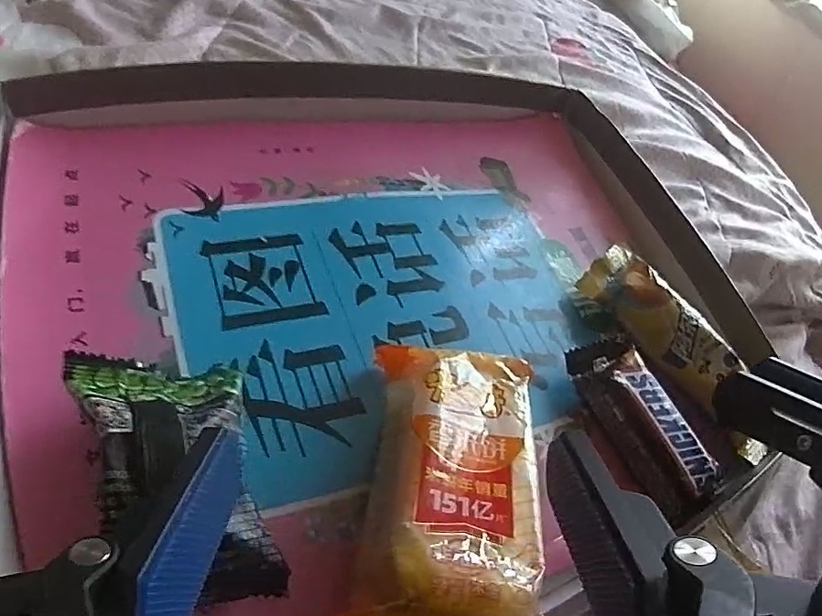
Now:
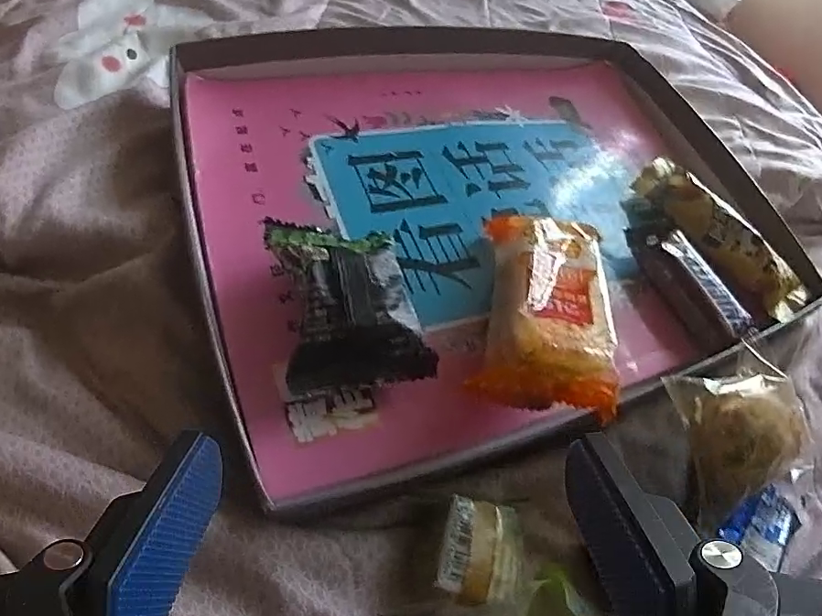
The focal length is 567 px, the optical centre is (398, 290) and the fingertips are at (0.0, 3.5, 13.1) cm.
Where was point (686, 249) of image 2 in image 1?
[643, 378]
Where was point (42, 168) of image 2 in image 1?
out of view
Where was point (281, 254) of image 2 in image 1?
[80, 406]
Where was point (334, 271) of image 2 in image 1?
[138, 448]
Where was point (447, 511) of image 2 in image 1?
out of view
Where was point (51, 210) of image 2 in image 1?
out of view
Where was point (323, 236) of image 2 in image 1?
[144, 374]
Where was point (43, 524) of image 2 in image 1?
out of view
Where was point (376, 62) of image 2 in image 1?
[262, 108]
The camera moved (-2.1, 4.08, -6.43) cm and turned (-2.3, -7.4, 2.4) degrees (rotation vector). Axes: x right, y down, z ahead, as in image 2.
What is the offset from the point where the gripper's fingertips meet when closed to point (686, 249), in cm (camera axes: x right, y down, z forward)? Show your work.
Match in image 1: (643, 378)
Lens distortion: too large to triangulate
Depth by eye ≈ 24.9 cm
Right of the camera ≈ 13.9 cm
Down from the camera ≈ -2.0 cm
Offset = (right, down, depth) − fingertips = (13.9, -2.0, 24.9) − (0.0, 3.5, 13.1) = (13.9, -5.5, 11.8) cm
Is that point where the fingertips would close? no
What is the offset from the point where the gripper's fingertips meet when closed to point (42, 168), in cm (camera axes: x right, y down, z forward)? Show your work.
Match in image 1: out of view, so can't triangulate
Depth by eye ≈ 19.2 cm
Right of the camera ≈ -14.3 cm
Down from the camera ≈ -4.9 cm
Offset = (right, down, depth) − fingertips = (-14.3, -4.9, 19.2) − (0.0, 3.5, 13.1) = (-14.3, -8.4, 6.1) cm
Is that point where the fingertips would close? no
